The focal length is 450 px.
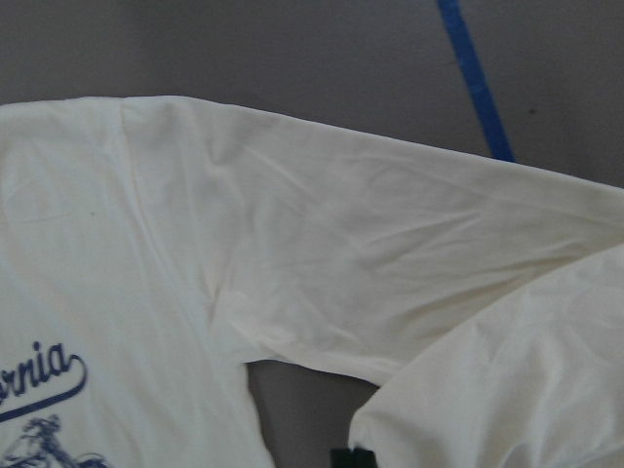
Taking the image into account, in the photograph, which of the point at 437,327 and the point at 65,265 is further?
the point at 65,265

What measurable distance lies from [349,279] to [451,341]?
2.74 inches

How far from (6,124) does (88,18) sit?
94 millimetres

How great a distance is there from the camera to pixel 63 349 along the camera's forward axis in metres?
0.304

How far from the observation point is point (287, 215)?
10.64 inches

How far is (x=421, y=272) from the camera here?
0.254 meters

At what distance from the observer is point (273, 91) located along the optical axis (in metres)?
0.267

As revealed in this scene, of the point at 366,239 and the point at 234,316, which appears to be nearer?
the point at 366,239

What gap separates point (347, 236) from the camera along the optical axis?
10.34 inches

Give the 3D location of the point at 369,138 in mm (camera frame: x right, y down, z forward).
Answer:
(32, -53, 256)

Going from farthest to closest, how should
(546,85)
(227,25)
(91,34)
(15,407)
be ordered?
(15,407), (91,34), (227,25), (546,85)

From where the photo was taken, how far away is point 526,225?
0.239 m

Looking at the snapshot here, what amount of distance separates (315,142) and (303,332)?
4.48 inches

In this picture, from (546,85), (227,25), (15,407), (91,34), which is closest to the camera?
(546,85)

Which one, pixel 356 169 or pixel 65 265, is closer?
pixel 356 169

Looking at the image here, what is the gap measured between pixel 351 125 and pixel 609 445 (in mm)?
204

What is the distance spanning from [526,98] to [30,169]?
316 millimetres

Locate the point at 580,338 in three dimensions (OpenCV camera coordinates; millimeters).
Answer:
(130, 52, 219)

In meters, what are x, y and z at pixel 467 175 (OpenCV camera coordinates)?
(0.084, -0.031, 0.245)

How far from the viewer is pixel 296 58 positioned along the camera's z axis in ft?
0.862

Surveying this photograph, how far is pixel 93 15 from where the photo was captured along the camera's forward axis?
29.2cm

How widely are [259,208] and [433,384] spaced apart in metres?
0.139

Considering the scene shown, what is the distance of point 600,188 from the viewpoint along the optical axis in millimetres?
230
